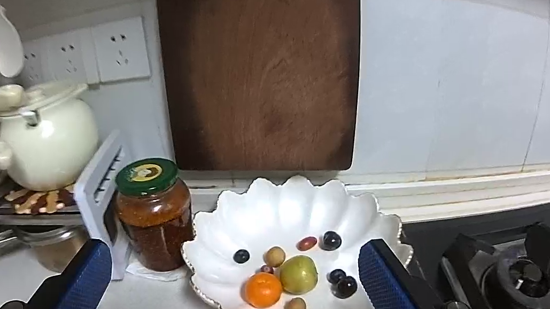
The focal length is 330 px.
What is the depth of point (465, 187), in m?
0.488
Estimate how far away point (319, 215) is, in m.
0.492
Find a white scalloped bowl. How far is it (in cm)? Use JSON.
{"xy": [281, 211], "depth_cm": 50.4}
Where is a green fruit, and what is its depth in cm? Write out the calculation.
Location: (299, 273)
Edge pixels: (280, 281), (316, 269)
Apparent size = √((316 − 280)² + (281 − 269)²) = 38 px
Physical size ≈ 4.5 cm
Distance = focal length × physical size / apparent size = 330 × 4.5 / 38 = 39.1 cm
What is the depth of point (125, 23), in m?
0.433
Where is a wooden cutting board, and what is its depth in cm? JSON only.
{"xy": [257, 34], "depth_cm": 40.4}
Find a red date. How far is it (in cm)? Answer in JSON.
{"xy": [307, 243], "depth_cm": 44.9}
